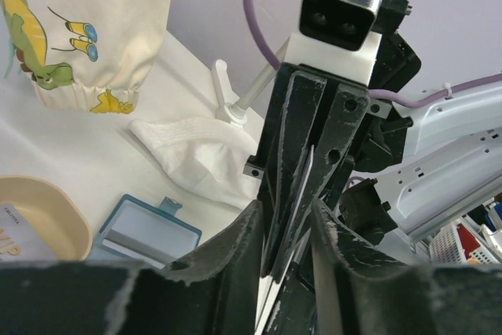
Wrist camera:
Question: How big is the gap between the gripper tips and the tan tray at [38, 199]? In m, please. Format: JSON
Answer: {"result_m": 0.259}

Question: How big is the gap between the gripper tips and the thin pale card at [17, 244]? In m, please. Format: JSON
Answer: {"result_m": 0.254}

